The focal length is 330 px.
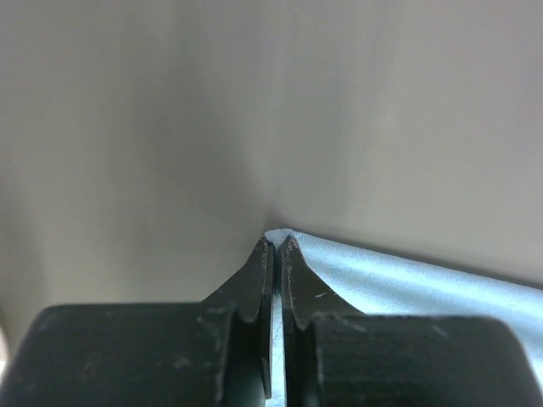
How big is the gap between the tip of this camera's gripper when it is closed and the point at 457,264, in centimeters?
9.2

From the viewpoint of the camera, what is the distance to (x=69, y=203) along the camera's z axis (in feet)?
0.460

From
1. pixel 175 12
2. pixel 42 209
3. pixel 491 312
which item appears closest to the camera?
pixel 175 12

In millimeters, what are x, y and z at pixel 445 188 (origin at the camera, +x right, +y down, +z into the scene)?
(78, -7, 150)

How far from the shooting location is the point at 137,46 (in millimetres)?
123

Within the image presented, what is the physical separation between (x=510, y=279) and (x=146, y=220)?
0.182 m

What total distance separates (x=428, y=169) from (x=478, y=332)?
12.8 cm

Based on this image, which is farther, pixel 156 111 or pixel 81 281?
pixel 81 281

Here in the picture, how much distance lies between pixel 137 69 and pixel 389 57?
9.8 centimetres

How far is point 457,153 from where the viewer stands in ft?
0.477

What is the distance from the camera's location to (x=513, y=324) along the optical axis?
0.167m

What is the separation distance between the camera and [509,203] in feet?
0.508

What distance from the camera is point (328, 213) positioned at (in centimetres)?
15.0

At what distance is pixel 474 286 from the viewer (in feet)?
0.522

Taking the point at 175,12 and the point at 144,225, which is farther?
the point at 144,225

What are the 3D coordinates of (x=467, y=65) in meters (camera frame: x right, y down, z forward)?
(0.078, -0.056, 0.133)

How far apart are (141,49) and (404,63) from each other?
0.335 feet

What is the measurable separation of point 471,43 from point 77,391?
16.1 centimetres

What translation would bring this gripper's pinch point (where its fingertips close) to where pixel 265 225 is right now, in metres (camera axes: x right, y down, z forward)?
(-0.005, -0.010, 0.001)

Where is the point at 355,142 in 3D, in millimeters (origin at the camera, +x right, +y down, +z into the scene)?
(34, -26, 141)

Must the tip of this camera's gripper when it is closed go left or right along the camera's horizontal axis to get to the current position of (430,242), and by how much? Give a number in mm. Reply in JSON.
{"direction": "right", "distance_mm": 74}

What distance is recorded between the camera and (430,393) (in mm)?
29

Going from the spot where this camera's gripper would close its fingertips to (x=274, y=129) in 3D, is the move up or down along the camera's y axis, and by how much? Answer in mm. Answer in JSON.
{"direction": "up", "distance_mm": 50}

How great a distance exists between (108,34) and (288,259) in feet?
0.345

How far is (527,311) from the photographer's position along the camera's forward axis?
16.6cm

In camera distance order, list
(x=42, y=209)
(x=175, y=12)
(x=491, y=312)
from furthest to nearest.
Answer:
(x=491, y=312), (x=42, y=209), (x=175, y=12)

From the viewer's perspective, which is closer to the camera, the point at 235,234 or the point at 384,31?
the point at 384,31
